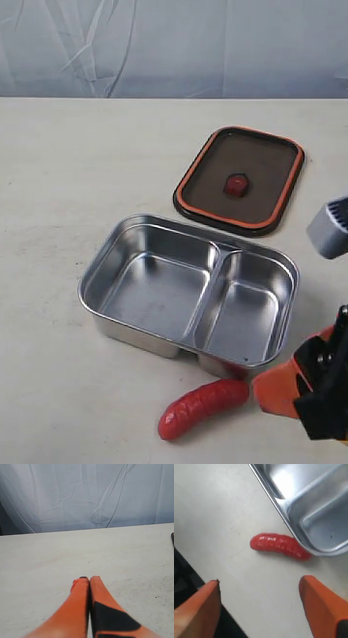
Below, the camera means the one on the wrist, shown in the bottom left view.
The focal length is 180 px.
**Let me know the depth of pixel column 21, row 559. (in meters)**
0.519

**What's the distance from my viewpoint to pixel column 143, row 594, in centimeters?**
38.7

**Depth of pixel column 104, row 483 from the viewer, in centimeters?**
67.8

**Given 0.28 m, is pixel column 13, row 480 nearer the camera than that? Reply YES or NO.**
NO.

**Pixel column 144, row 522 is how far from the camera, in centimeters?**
77.9

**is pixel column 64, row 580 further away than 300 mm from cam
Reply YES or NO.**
YES.

